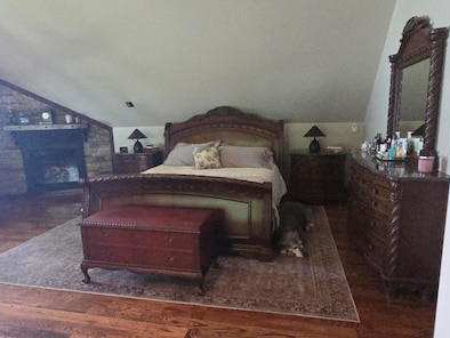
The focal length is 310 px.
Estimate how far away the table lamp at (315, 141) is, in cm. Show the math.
Edges: (314, 125), (314, 153)
Actual size ≈ 41.0 cm
Size in the image = 153 - 125 = 28 px
Distance from the camera = focal length * actual size / size in the image = 310 * 41.0 / 28 = 453.9 cm
